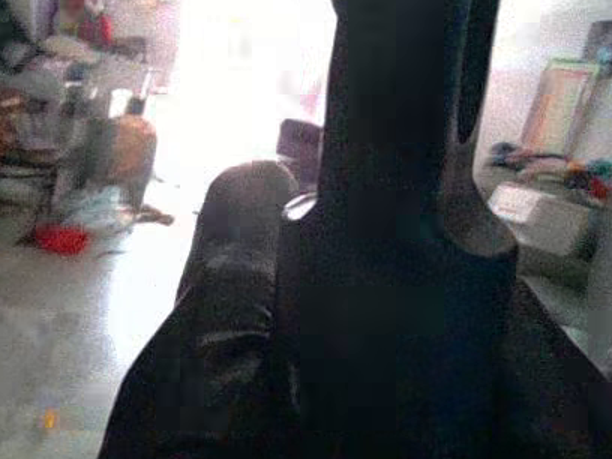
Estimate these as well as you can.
- How far into the scene is pixel (492, 371), counting from the camera?
- 60 mm
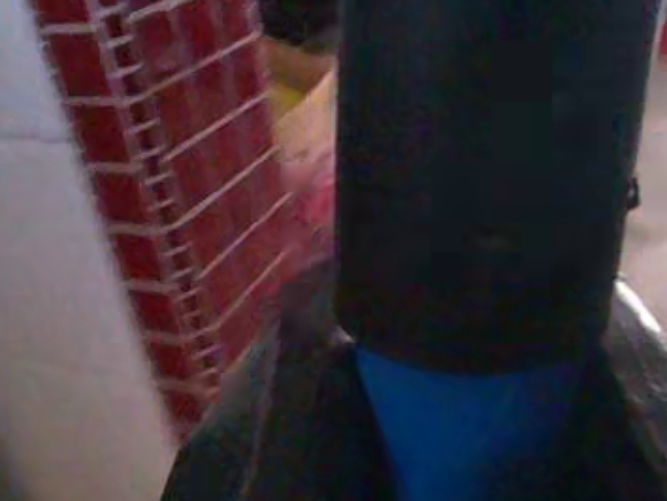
- How far into the scene is pixel (6, 100), counting from the camera?
- 569 mm
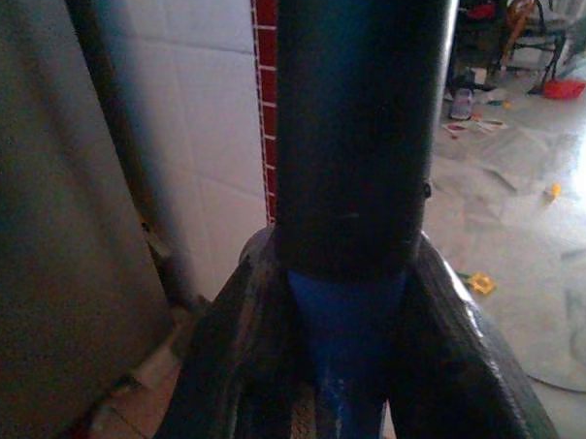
- How far into the scene is pixel (334, 366), counting from the camera?
- 71 mm
